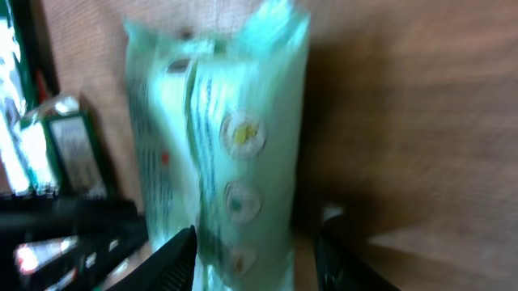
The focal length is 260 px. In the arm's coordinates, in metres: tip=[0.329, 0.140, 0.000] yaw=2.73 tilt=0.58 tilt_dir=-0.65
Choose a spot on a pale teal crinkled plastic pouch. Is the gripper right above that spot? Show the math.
Pale teal crinkled plastic pouch: at (214, 86)
Spot straight below the gripper: (255, 241)
Gap right in the picture ≈ -0.004 m
Gap up in the picture ≈ 0.056 m
Picture right, in the arm's axes = (cos(yaw), sin(yaw)) = (cos(2.73), sin(2.73)) = (-0.916, 0.400)
Picture up, in the arm's axes = (-sin(yaw), cos(yaw)) = (-0.400, -0.916)
Move = gap right · picture right + gap up · picture up = -0.004 · (-0.916, 0.400) + 0.056 · (-0.400, -0.916) = (-0.019, -0.053) m
Goal = tip + move = (0.329, 0.140) + (-0.019, -0.053) = (0.310, 0.087) m
Distance to move = √((-0.019)² + (-0.053)²) = 0.056 m
Lined up (within 0.02 m)? 0.056 ≥ 0.02, so no
